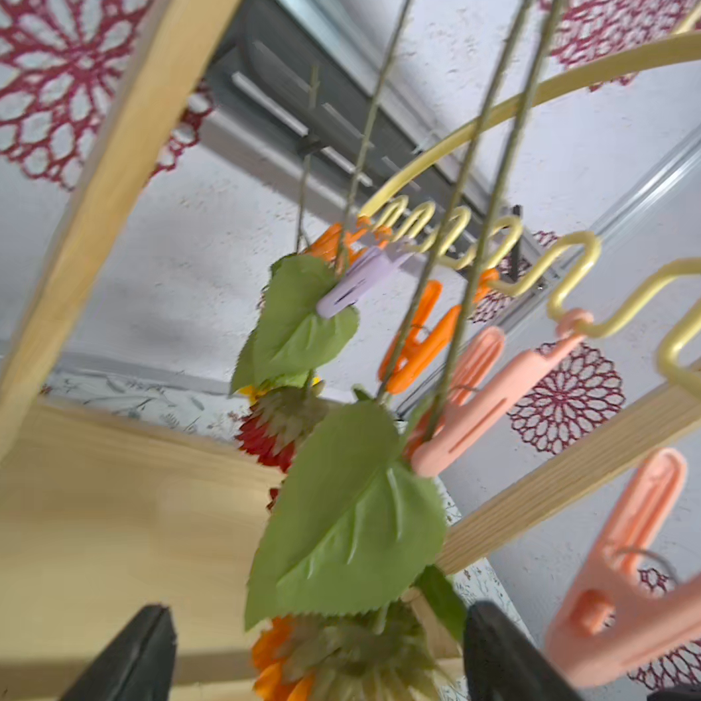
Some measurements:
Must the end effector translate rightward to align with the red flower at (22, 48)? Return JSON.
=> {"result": false}
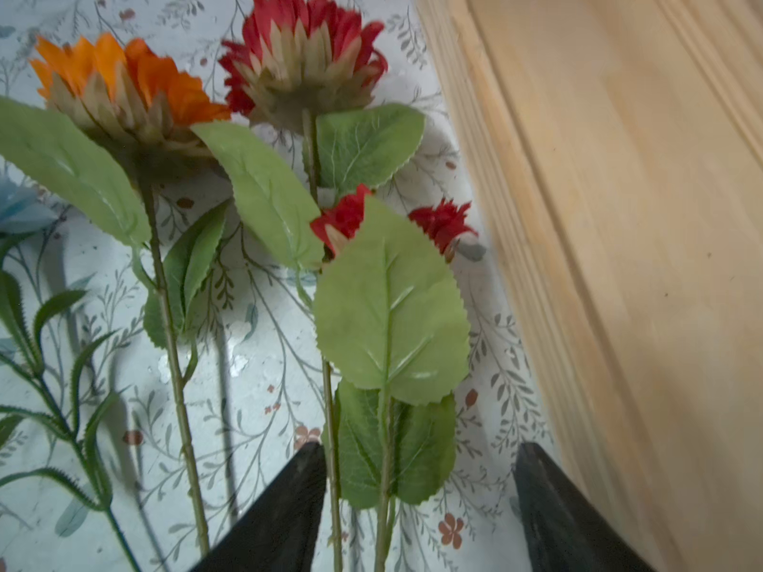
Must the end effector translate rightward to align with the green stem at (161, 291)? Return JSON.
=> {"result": false}
